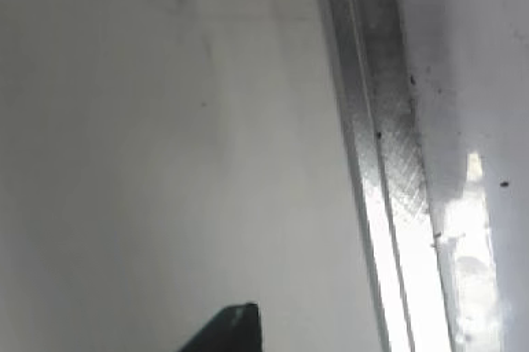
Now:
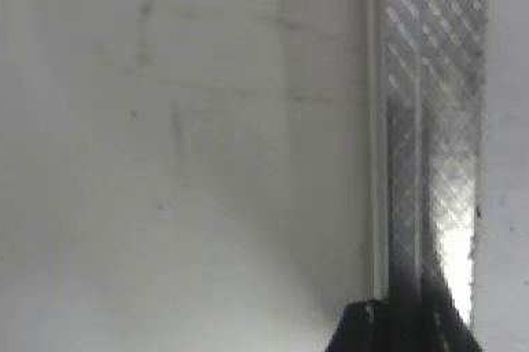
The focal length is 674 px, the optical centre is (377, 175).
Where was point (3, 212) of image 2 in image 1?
[107, 113]
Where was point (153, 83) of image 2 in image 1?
[189, 18]
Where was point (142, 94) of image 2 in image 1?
[183, 26]
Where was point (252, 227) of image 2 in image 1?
[264, 113]
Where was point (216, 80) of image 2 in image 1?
[228, 12]
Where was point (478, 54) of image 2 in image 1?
out of view
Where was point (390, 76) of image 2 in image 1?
out of view
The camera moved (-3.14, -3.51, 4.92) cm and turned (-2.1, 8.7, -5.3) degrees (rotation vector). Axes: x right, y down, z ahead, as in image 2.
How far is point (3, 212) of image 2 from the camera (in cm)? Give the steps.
Match in image 1: (107, 113)
Lens distortion: small
With the camera's turn undone = (107, 113) rotated by (2.1, -8.7, 5.3) degrees = (-13, 50)
Shift in y = 50 - 212 = -162 px
Pixels from centre = 50 - 175 = -125 px
Depth = (focal length × move down - pixels from centre × move ahead) / shift = (674 × (-3.51) - (-125) × 4.92) / (-162) = (-2365.74 - (-615)) / (-162) = -1750.74 / (-162) = 10.8 cm
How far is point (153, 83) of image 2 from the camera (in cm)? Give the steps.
Match in image 1: (189, 18)
Lens distortion: small
With the camera's turn undone = (189, 18) rotated by (2.1, -8.7, 5.3) degrees = (88, -41)
Shift in y = -41 - 83 = -124 px
Pixels from centre = -41 - 175 = -216 px
Depth = (focal length × move down - pixels from centre × move ahead) / shift = (674 × (-3.51) - (-216) × 4.92) / (-124) = (-2365.74 - (-1062.72)) / (-124) = -1303.02 / (-124) = 10.5 cm
